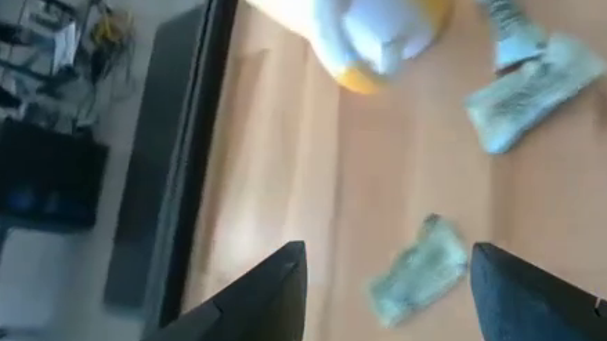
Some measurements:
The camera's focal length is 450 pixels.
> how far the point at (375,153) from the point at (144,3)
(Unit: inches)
109.5 inches
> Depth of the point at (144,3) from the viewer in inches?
105.9 inches
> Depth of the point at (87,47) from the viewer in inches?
111.0 inches
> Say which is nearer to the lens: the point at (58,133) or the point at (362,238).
The point at (362,238)
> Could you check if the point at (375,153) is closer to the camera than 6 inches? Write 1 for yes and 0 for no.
0
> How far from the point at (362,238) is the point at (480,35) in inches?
4.9 inches
